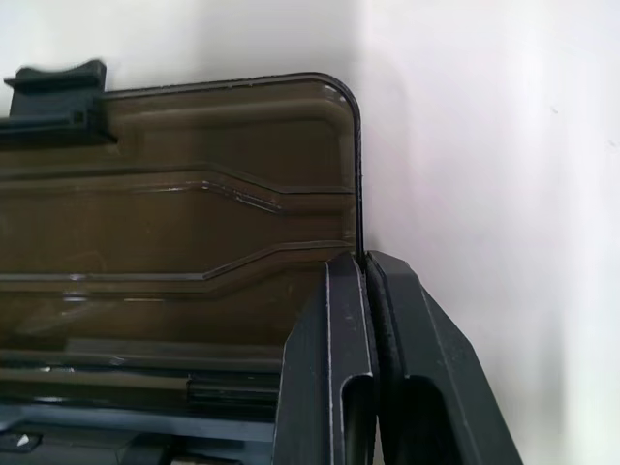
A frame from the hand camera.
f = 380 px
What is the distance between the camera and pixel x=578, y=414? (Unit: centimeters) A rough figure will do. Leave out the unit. 10
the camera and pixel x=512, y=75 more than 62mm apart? yep
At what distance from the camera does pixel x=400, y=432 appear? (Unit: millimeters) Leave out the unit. 62
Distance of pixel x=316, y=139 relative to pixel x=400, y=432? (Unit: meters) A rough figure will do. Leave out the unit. 0.07
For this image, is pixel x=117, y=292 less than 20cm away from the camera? yep
